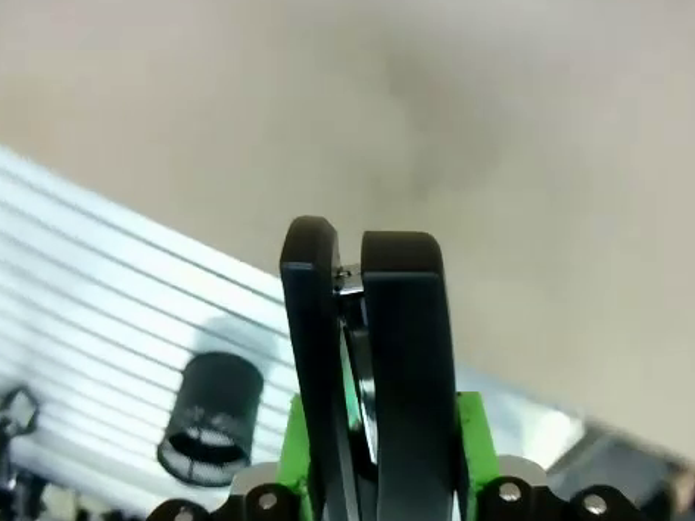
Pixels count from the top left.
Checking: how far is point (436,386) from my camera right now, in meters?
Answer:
0.119 meters.
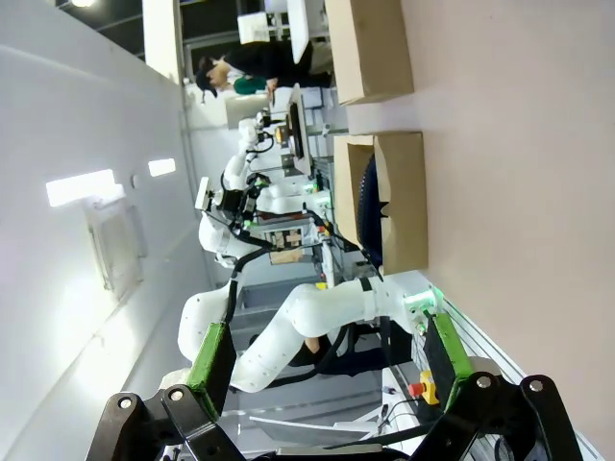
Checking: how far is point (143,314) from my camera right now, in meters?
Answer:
3.050 meters.
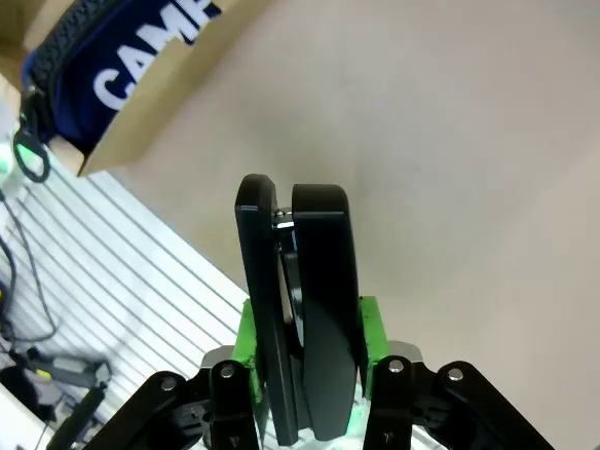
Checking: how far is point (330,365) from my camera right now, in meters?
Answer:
0.133 meters.
